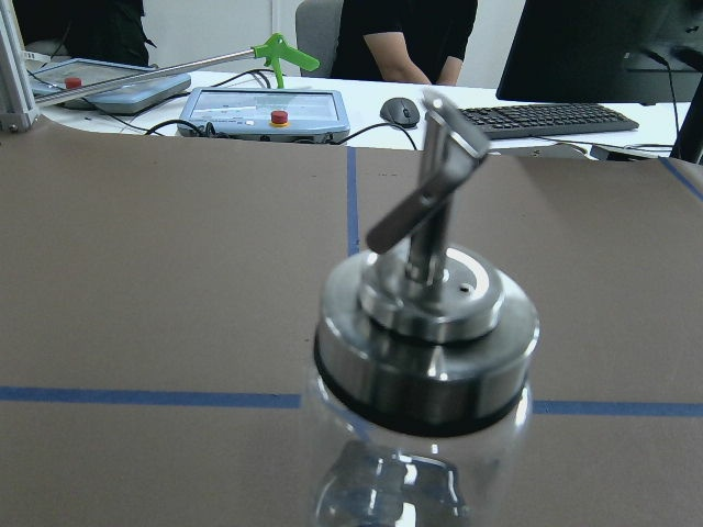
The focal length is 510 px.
Q: Estimate the distance between the camera and the spot at pixel (45, 393).
[a] 29 cm
[b] 13 cm
[c] 64 cm
A: a
Q: Estimate the distance between the camera and the spot at pixel (569, 340).
[a] 36 cm
[b] 75 cm
[c] 321 cm
[d] 155 cm
A: a
Q: Estimate the distance between the camera and the spot at pixel (597, 503).
[a] 26 cm
[b] 59 cm
[c] 39 cm
A: a
Q: Estimate the distance between the camera and the spot at pixel (24, 147).
[a] 31 cm
[b] 56 cm
[c] 17 cm
A: b
